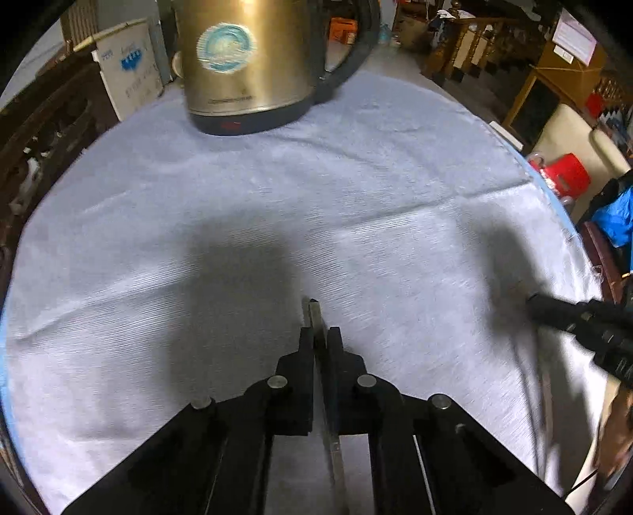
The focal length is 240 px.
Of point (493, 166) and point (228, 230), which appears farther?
point (493, 166)

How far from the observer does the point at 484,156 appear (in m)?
0.241

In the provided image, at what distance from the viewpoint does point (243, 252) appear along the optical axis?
160 mm

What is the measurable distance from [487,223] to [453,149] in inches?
4.44

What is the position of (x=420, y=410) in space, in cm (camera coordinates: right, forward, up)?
(3.6, 6.9, -4.8)

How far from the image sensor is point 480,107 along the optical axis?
1554 mm

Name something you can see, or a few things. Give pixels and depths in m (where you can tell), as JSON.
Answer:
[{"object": "brass-coloured electric kettle", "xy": [245, 67], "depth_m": 0.156}, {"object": "grey-blue towel", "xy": [356, 178], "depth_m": 0.194}, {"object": "red stool", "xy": [566, 174]}]

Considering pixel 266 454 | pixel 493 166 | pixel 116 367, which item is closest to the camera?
pixel 266 454

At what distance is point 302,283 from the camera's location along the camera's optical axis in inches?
6.04

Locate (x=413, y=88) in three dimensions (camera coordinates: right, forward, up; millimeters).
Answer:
(175, 316, 329)

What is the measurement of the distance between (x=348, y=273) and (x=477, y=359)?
11.4 cm

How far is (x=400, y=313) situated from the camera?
149mm

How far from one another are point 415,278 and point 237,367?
0.129 m

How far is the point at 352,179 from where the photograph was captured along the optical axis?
0.194m

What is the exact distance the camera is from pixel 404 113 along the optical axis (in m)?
0.260

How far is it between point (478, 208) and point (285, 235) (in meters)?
0.189

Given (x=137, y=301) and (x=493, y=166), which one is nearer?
(x=137, y=301)

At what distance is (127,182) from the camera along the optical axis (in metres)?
0.185
